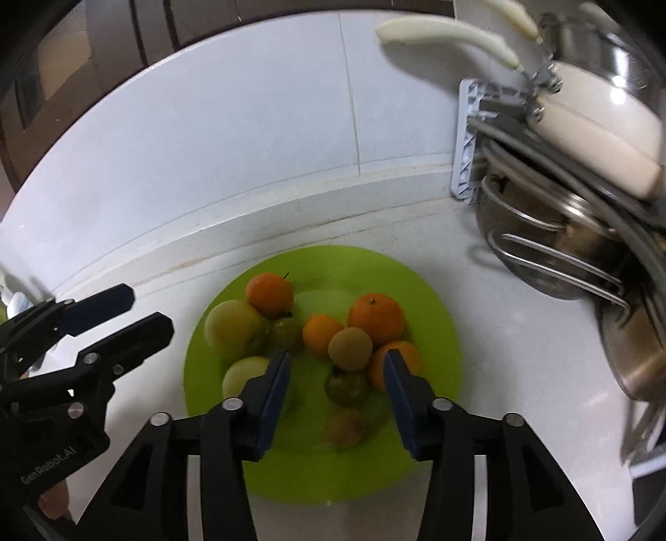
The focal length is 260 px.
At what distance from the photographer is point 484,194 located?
240 millimetres

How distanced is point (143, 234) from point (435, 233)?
36.8cm

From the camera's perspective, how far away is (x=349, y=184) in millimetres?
282

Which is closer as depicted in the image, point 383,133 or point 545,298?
point 545,298

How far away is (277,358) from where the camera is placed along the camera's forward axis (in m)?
0.110

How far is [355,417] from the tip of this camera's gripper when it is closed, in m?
0.050

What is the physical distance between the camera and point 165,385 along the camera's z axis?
0.641ft

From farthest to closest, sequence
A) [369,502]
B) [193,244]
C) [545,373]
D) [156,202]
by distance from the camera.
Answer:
[193,244]
[156,202]
[545,373]
[369,502]

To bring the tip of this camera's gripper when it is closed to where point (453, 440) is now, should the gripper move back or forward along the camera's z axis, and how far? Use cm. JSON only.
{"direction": "back", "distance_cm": 7.1}

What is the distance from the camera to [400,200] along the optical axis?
1.018 ft

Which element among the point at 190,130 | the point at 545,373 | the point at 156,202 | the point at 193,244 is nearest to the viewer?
the point at 545,373

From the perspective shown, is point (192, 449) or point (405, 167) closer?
point (192, 449)

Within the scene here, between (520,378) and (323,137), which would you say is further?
(323,137)

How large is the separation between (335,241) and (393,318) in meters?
0.141

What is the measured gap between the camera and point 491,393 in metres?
0.160

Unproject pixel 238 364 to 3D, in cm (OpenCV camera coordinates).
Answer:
(-6.5, 5.2, 15.5)

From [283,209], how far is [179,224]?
135mm

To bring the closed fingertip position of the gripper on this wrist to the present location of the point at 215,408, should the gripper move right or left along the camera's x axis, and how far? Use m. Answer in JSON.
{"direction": "left", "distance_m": 0.042}

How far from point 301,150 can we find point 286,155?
0.017 metres

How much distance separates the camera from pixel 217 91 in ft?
0.572

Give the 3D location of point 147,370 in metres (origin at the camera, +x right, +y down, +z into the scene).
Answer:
(-0.203, 0.090, 0.207)

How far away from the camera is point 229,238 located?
292 millimetres

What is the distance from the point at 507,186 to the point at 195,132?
0.309 m

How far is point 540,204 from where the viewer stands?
15.3 cm

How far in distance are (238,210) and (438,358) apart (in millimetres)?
258

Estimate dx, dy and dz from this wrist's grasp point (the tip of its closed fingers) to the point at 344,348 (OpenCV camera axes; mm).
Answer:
(4, 3, 29)

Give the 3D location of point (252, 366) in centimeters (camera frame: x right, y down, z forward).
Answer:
(-5.4, 5.2, 15.3)
